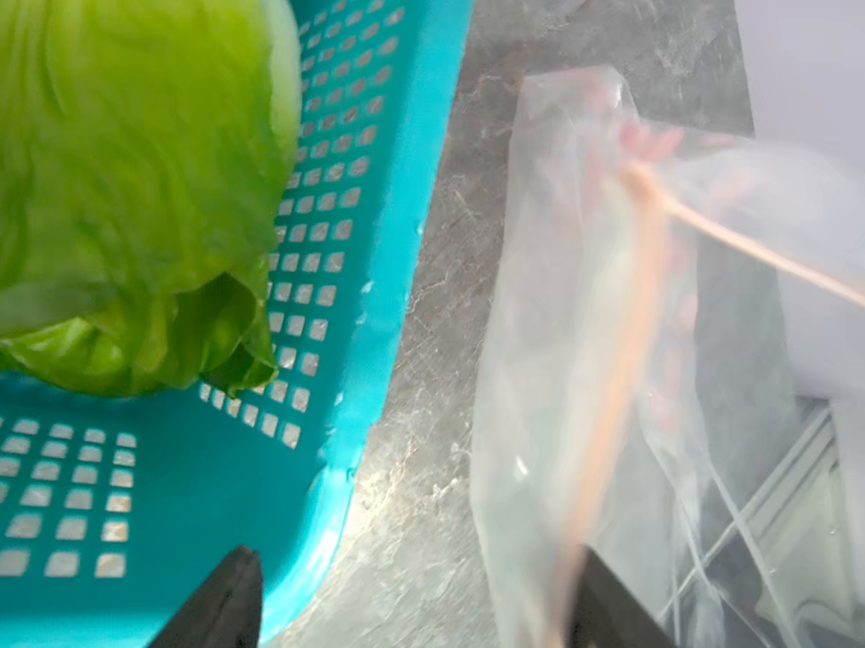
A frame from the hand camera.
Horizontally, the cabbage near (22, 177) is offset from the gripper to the left.
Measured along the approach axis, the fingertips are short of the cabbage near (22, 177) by 1.3 inches.
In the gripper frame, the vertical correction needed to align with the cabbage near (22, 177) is 2.6 inches up.
